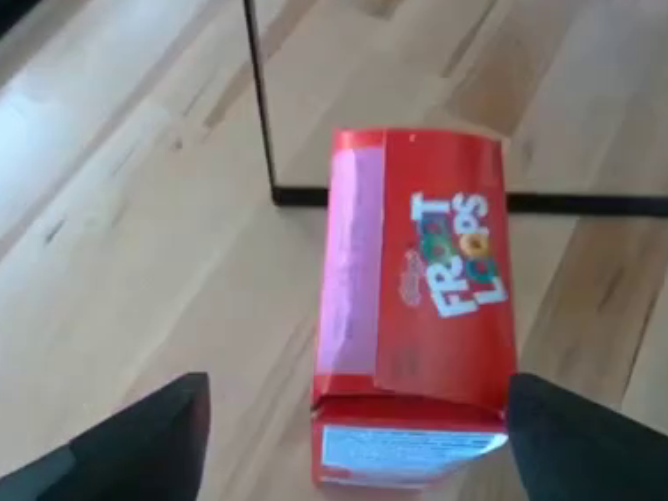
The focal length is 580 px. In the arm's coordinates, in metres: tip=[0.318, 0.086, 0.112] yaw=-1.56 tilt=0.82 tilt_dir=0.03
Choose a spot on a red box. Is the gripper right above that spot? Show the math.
Red box: pixel (413, 370)
Where the gripper would land: (367, 402)
Gap right in the image ≈ 0.009 m
Gap up in the image ≈ 0.005 m
Image right, in the arm's axes = (cos(yaw), sin(yaw)) = (cos(-1.56), sin(-1.56)) = (0.011, -1.000)
Image up, in the arm's axes = (-sin(yaw), cos(yaw)) = (1.000, 0.011)
Move = gap right × image right + gap up × image up = 0.009 × (0.011, -1.000) + 0.005 × (1.000, 0.011) = (0.005, -0.009) m
New position = tip + move = (0.318, 0.086) + (0.005, -0.009) = (0.323, 0.077) m
Length of the move = √(0.005² + (-0.009)²) = 0.010 m
Lined up (within 0.02 m)? 0.010 < 0.02, so yes
